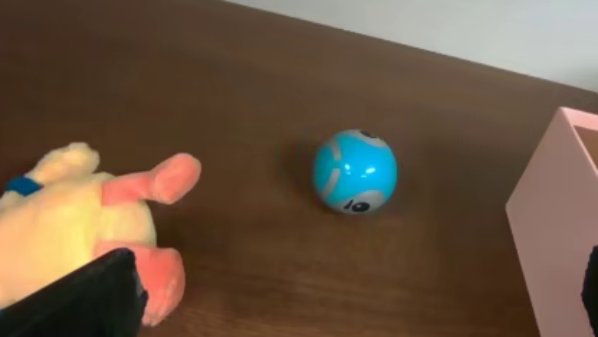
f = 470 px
* **the yellow plush toy depth (m):** 0.222
* **the blue ball offset left or right of the fingertips (m):** left 0.008
* **the yellow plush toy lateral side relative to the gripper:** left
* **jaw tips to the blue ball forward along the gripper's axis (m):** 0.189
